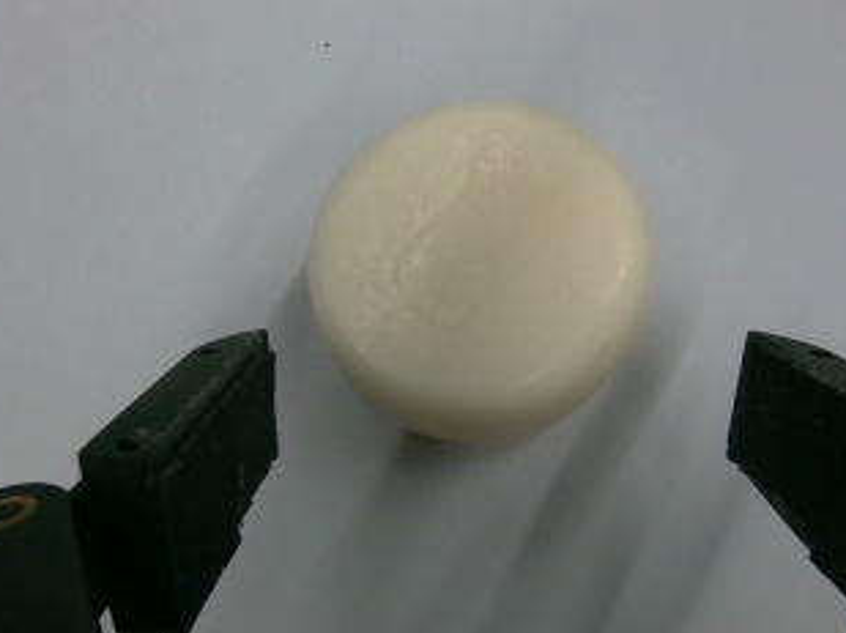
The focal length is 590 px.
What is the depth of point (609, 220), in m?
0.10
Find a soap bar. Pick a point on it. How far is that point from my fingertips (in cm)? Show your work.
Where the fingertips would meet: at (505, 360), depth ≈ 11.2 cm
Soap bar: at (483, 272), depth ≈ 10.5 cm
Forward = object depth − fingertip depth = 10.5 − 11.2 = -0.7 cm
Right of the fingertips ≈ -0.5 cm
Down from the fingertips ≈ -1.6 cm
Straight-line distance = √(forward² + right² + down²) = √((-0.7)² + (-0.5)² + (-1.6)²) = 1.8 cm
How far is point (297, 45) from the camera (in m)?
0.17
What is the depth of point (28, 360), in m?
0.15
